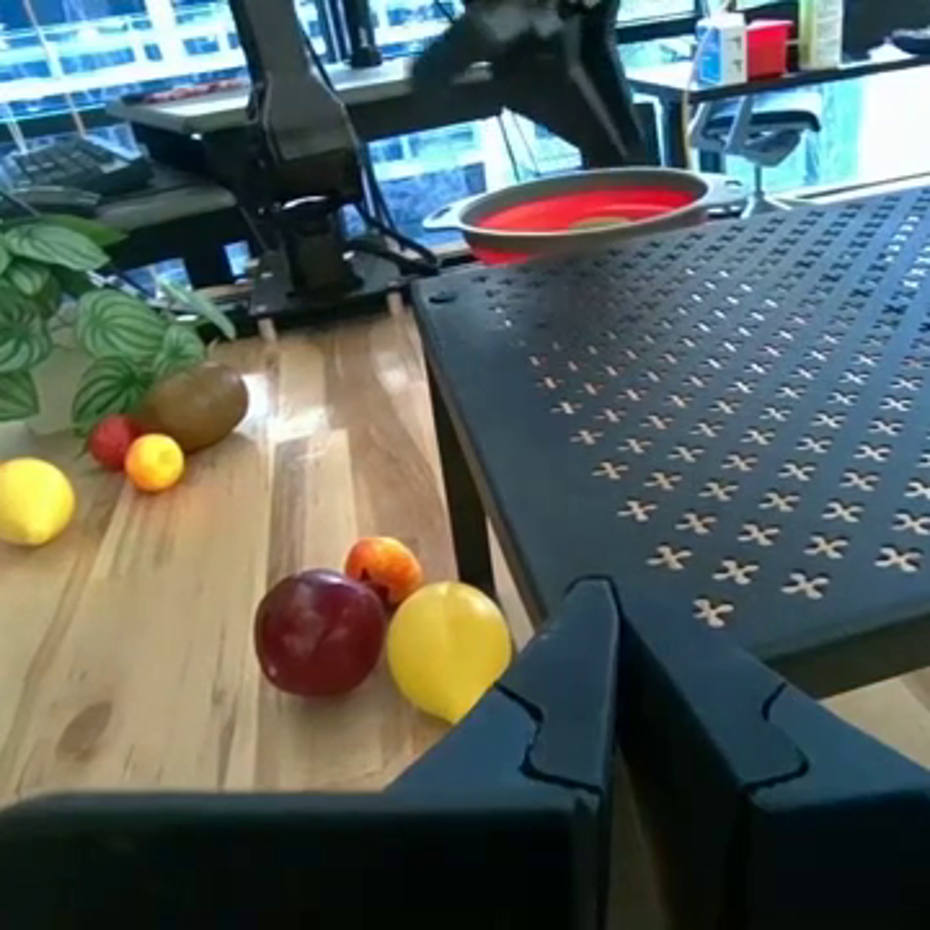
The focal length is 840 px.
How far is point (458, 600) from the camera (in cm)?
29.6
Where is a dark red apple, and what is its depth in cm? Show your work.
Position in the image: (324, 618)
Endpoints: (320, 572), (320, 696)
Span in the image = 696 - 572 = 124 px
Real span ≈ 4.5 cm
Depth = focal length · real span / span in the image = 840 · 4.5 / 124 = 30.5 cm
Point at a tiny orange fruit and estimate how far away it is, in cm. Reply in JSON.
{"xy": [156, 453], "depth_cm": 49.0}
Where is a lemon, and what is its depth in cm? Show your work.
Position in the image: (24, 502)
Endpoints: (27, 458), (27, 543)
Span in the image = 543 - 458 = 85 px
Real span ≈ 4.8 cm
Depth = focal length · real span / span in the image = 840 · 4.8 / 85 = 47.4 cm
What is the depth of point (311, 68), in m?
0.64
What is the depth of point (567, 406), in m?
0.20
